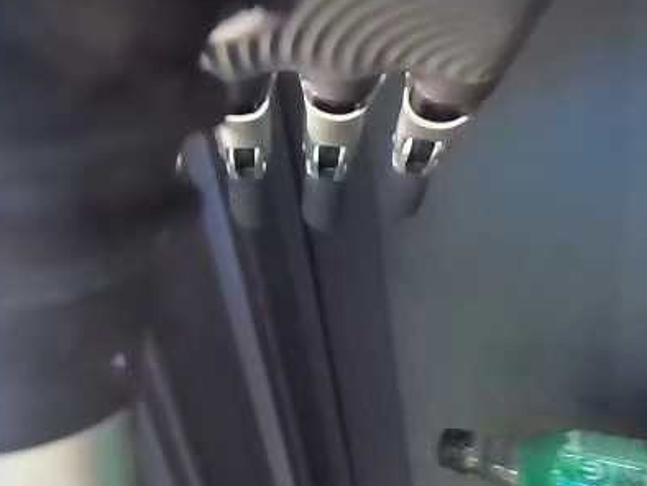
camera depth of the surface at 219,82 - 6.3 cm
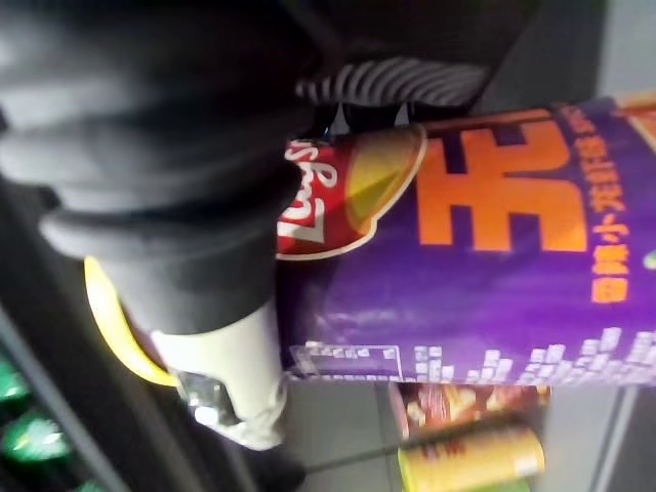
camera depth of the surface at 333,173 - 7.7 cm
